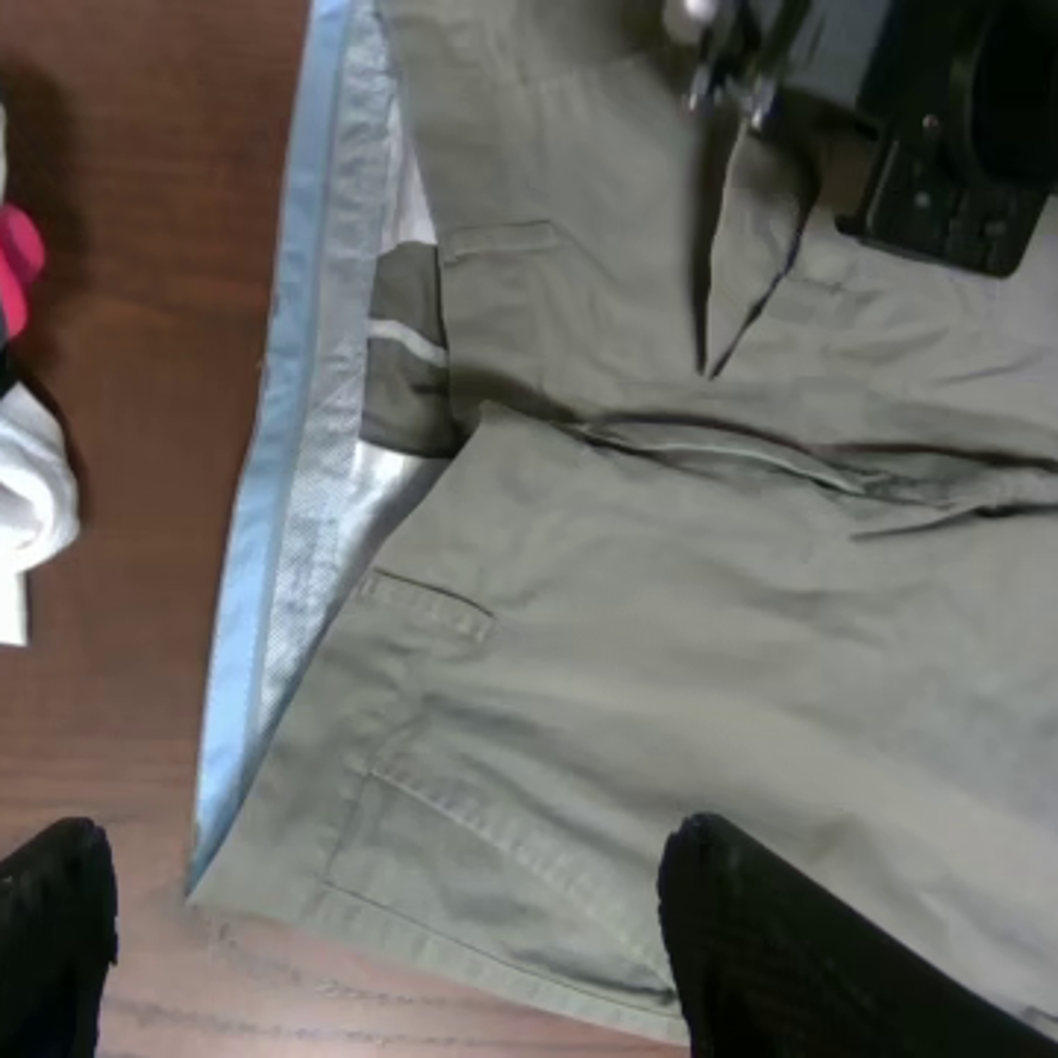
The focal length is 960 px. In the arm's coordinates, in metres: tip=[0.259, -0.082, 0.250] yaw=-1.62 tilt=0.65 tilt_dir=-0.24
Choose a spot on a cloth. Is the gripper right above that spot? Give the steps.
Cloth: pixel (891, 656)
Spot straight below the gripper: (285, 750)
Gap right in the picture ≈ 0.244 m
Gap up in the picture ≈ 0.037 m
Picture right, in the arm's axes = (cos(yaw), sin(yaw)) = (cos(-1.62), sin(-1.62)) = (-0.049, -0.999)
Picture up, in the arm's axes = (-sin(yaw), cos(yaw)) = (0.999, -0.049)
Move = gap right × picture right + gap up × picture up = 0.244 × (-0.049, -0.999) + 0.037 × (0.999, -0.049) = (0.025, -0.246) m
New position = tip + move = (0.259, -0.082) + (0.025, -0.246) = (0.284, -0.328) m
Distance to move = √(0.025² + (-0.246)²) = 0.247 m
Lined up (within 0.02 m)? 0.247 ≥ 0.02, so no
